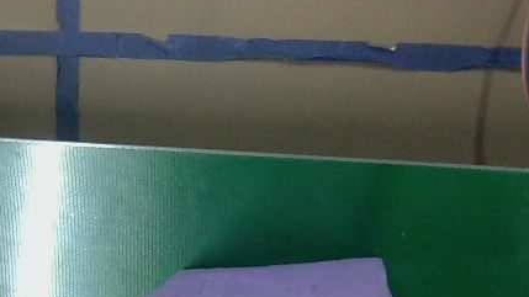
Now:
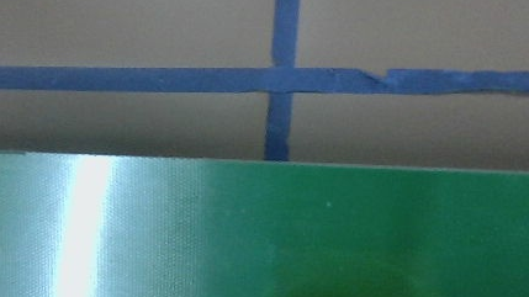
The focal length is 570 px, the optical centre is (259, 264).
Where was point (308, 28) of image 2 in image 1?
out of view
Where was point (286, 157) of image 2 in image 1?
[77, 122]
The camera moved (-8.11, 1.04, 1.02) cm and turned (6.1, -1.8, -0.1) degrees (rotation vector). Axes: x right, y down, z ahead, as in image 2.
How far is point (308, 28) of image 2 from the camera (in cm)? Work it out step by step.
Same point in image 1: out of view, so can't triangulate
Estimated depth ≈ 23.5 cm
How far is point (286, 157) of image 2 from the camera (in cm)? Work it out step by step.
Same point in image 1: (77, 122)
Lens distortion: small
Without the rotation = (77, 122) rotated by (-6.1, 1.8, 0.1) degrees = (100, 186)
Shift in x = 100 - 286 = -186 px
Pixels from centre = 100 - 259 = -159 px
Depth = (focal length * move right - pixels from centre * move ahead) / shift = (570 * (-8.11) - (-159) * 1.02) / (-186) = (-4622.7 - (-162.18)) / (-186) = -4460.52 / (-186) = 24.0 cm
